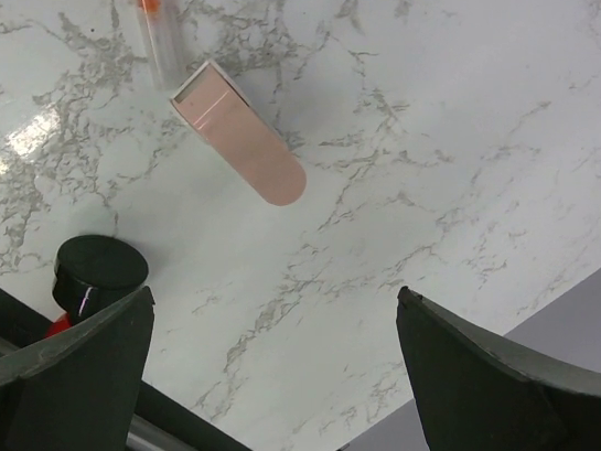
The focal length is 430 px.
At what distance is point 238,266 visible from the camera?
0.252 m

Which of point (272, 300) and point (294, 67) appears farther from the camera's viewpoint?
point (272, 300)

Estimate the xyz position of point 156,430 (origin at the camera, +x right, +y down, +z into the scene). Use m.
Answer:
(-0.110, 0.156, 0.315)

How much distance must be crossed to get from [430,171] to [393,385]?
20.1 centimetres

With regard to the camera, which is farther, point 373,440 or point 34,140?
point 373,440

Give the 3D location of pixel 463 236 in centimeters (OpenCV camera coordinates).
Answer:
(11.5, 0.8, 31.0)

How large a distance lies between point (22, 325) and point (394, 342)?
0.850 feet

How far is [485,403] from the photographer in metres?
0.087

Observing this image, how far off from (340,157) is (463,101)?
0.080 metres

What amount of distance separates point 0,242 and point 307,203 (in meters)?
0.156

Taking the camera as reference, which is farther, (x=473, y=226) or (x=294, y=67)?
(x=473, y=226)

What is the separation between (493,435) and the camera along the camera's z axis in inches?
3.28

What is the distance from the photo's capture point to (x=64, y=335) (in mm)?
98

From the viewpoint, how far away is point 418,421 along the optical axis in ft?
1.434

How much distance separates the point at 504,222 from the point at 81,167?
0.913 ft

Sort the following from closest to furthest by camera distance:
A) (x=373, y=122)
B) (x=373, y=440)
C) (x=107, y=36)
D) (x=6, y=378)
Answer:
(x=6, y=378) < (x=107, y=36) < (x=373, y=122) < (x=373, y=440)

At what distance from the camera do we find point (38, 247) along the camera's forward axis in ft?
0.668

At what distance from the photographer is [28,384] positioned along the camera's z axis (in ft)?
0.237

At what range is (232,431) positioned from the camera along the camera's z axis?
0.327 meters

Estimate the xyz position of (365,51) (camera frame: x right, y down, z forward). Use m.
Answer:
(0.032, -0.086, 0.216)

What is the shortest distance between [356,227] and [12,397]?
22.0cm

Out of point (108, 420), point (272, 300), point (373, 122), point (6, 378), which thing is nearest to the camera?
point (6, 378)

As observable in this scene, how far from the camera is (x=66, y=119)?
0.597ft
